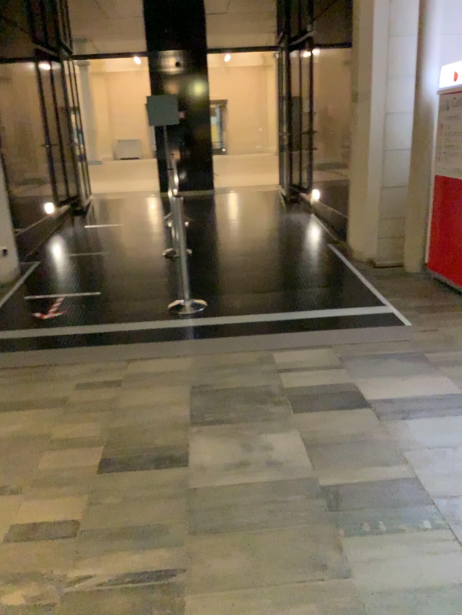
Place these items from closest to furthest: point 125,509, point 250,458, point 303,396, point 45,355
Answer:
point 125,509 → point 250,458 → point 303,396 → point 45,355

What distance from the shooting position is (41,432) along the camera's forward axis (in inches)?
113

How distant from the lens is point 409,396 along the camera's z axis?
10.0ft

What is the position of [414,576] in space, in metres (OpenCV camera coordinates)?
(0.66, 0.99, 1.84)

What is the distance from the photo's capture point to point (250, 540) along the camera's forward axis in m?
2.04

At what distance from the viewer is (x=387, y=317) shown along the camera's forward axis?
14.0 feet

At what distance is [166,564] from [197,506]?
0.33 metres

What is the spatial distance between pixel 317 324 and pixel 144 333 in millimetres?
1412

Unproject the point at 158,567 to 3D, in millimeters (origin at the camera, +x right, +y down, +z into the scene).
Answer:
(-268, 1003, 1938)

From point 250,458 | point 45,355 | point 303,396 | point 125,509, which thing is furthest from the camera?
point 45,355

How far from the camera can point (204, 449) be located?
2.66 m

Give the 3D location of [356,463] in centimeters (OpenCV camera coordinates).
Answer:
(61, 78, 248)

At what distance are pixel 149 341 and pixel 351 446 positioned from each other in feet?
6.50

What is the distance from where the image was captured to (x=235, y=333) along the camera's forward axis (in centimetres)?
413

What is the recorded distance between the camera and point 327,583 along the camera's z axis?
5.99 feet

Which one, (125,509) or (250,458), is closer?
(125,509)

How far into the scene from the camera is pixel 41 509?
7.45ft

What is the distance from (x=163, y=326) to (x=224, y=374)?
99cm

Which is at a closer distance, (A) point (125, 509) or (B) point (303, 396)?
(A) point (125, 509)

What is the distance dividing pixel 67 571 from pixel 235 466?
884mm

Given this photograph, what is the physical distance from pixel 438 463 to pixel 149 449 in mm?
1423

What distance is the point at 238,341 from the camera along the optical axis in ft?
13.1

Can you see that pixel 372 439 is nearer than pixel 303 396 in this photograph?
Yes
